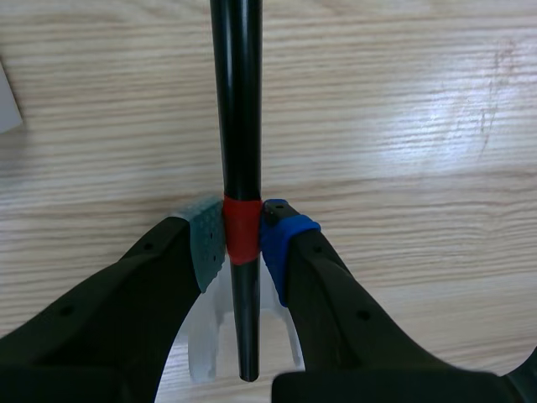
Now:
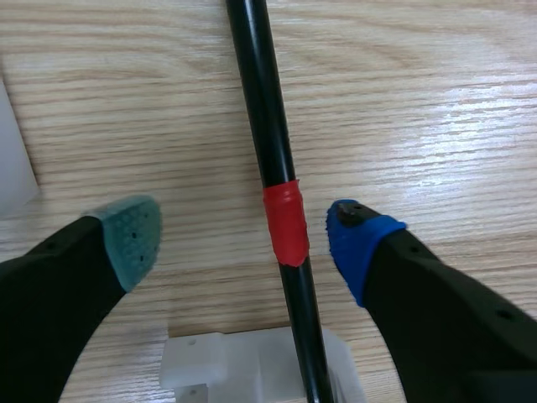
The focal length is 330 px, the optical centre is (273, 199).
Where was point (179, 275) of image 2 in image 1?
[148, 201]
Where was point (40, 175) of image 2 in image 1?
[23, 109]
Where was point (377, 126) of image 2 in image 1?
[315, 69]
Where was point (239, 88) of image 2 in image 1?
[190, 33]
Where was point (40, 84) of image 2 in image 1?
[17, 26]
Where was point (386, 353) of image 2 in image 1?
hidden
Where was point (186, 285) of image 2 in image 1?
[155, 211]
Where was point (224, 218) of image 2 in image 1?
[184, 151]
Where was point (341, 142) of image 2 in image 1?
[283, 83]
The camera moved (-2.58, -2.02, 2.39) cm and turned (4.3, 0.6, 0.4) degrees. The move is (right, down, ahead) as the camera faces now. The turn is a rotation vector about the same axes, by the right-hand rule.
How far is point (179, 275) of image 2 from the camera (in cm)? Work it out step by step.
Match in image 1: (148, 201)
Lens distortion: small
Without the rotation = (148, 201) rotated by (-4.3, -0.6, -0.4) degrees = (144, 227)
Shift in y = 227 - 275 = -48 px
Pixels from centre = 227 - 199 = 28 px
Depth = (focal length · move down - pixels from centre · move ahead) / shift = (330 · (-2.02) - 28 · 2.39) / (-48) = (-666.6 - 66.92) / (-48) = -733.52 / (-48) = 15.3 cm
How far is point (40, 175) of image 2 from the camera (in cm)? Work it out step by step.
Match in image 1: (23, 109)
Lens distortion: too large to triangulate
Depth ≈ 12.6 cm
